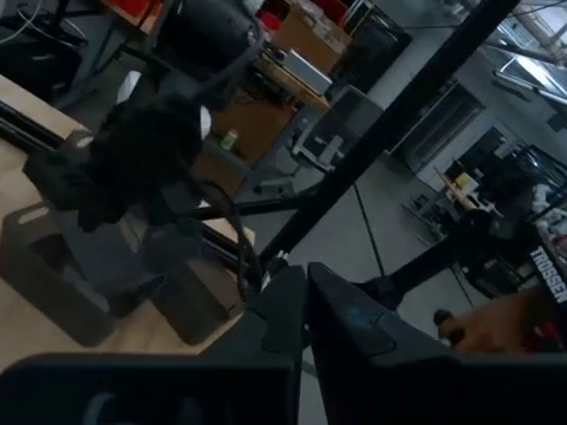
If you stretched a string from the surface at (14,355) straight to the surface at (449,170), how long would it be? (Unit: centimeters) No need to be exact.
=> Roughly 603 centimeters.
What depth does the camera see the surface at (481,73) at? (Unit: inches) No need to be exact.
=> Roughly 218 inches.
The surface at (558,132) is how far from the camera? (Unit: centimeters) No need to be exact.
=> Roughly 522 centimeters.
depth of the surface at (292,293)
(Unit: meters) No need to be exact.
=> Roughly 0.08 meters.
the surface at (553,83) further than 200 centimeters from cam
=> Yes.
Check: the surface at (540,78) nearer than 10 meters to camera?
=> Yes.
